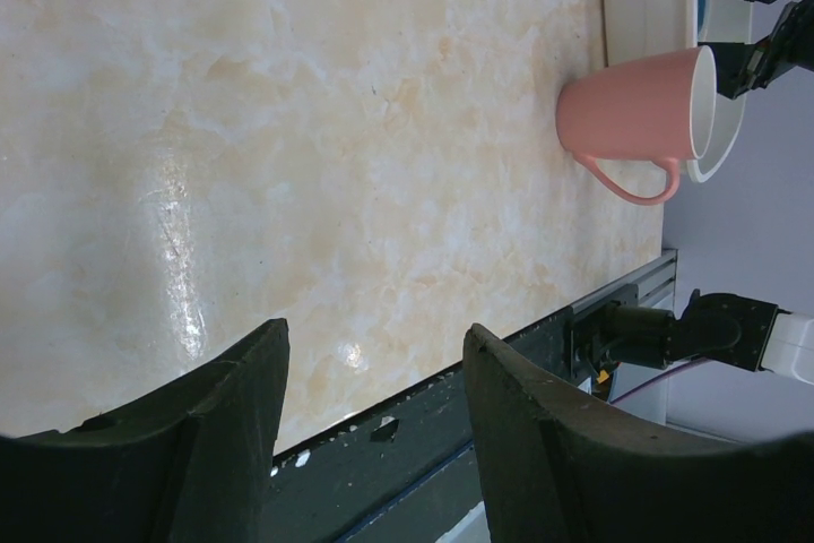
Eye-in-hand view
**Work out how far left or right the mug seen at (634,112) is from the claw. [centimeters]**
Right by 19.8 cm

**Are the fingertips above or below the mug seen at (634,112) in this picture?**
Below

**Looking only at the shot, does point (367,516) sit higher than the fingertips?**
No

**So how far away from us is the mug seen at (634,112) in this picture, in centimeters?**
36.7 cm

